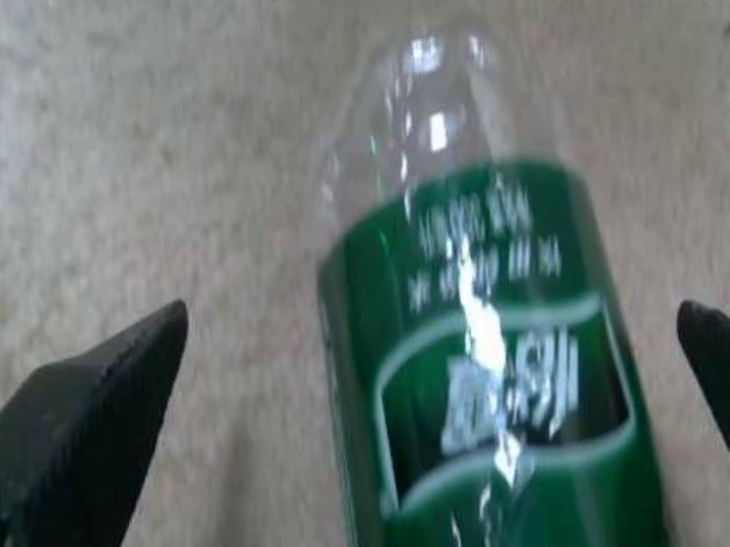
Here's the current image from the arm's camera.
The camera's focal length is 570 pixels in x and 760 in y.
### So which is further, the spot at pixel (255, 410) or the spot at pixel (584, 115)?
spot at pixel (584, 115)

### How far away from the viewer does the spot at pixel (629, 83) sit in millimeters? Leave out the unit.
182

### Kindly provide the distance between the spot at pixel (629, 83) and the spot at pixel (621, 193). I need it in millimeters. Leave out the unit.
31

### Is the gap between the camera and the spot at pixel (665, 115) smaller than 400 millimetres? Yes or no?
Yes

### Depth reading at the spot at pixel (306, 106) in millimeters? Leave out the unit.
176

